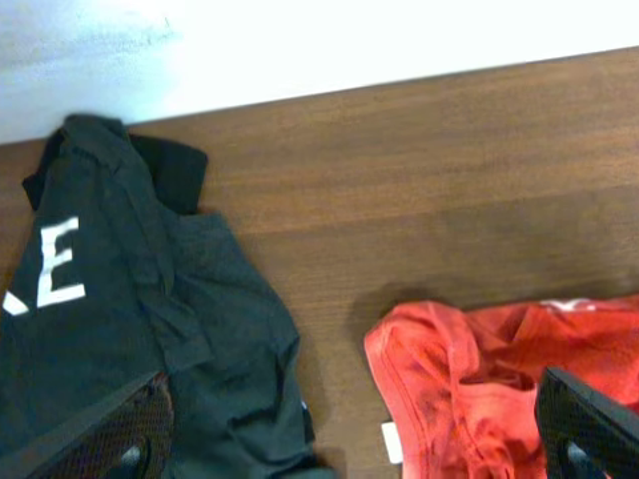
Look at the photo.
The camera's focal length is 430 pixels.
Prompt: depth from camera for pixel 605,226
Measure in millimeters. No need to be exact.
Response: about 392 millimetres

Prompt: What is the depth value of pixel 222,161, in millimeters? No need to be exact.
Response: about 479 millimetres

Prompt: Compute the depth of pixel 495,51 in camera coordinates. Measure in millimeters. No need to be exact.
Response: about 421 millimetres

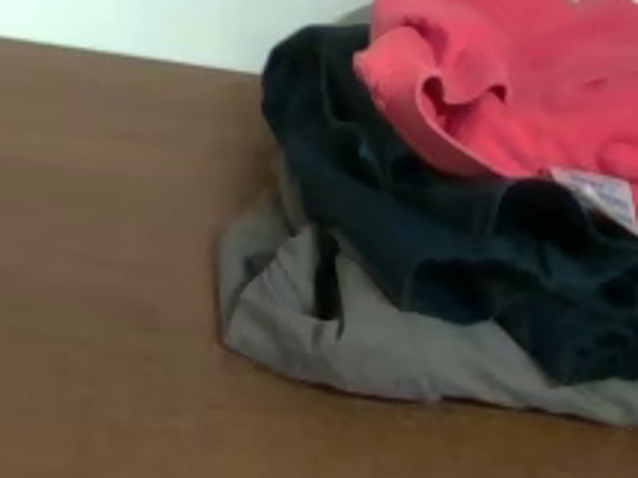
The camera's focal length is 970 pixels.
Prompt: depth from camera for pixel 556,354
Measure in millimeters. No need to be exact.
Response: about 378 millimetres

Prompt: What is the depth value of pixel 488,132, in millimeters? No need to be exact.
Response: about 391 millimetres

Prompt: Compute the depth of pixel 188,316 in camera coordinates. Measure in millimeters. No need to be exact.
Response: about 399 millimetres

